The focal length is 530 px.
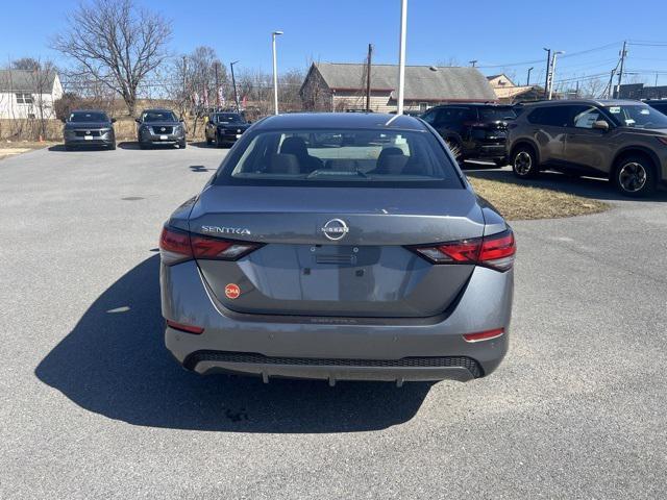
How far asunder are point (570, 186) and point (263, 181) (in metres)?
10.2

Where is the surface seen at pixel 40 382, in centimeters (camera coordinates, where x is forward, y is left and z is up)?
(334, 186, -84)

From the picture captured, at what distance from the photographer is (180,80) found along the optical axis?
138 feet

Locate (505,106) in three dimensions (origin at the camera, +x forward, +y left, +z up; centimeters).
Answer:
(1469, -482, 400)

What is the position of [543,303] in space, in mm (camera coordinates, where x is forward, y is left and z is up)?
(4773, -1906, -487)

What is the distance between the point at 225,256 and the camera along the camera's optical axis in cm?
253

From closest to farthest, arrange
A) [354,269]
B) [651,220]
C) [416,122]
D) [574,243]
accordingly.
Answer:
[354,269] → [416,122] → [574,243] → [651,220]

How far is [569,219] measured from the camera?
27.4 feet

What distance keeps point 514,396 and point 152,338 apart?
2.59 m

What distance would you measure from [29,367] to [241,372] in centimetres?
182

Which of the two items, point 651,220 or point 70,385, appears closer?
point 70,385

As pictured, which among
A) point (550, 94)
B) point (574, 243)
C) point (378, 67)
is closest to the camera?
point (574, 243)

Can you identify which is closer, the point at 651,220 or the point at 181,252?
the point at 181,252

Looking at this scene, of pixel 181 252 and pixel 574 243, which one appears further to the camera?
pixel 574 243

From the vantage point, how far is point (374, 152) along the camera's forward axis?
3.82 metres

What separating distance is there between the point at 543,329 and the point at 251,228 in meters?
2.79

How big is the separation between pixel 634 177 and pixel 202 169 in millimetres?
11446

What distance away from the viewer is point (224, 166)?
329 cm

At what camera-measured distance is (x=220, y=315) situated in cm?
256

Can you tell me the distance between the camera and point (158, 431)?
2.87 metres

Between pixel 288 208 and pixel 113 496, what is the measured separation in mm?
1537

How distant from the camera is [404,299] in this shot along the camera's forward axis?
2.52 metres

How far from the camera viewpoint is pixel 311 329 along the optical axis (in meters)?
2.52
